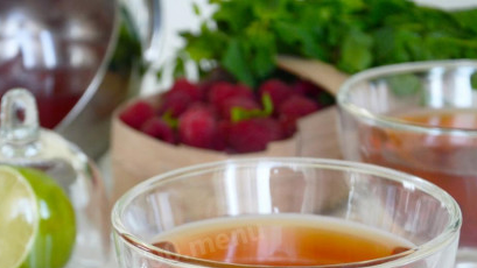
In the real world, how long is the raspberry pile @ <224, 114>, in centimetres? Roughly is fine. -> roughly 10 cm
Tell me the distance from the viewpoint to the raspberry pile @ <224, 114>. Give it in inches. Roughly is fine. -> roughly 29 in
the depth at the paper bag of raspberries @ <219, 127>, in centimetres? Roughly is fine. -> roughly 72 cm
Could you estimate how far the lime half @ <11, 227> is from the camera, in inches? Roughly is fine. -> roughly 25 in
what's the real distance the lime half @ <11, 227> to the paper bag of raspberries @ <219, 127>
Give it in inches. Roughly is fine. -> roughly 5 in
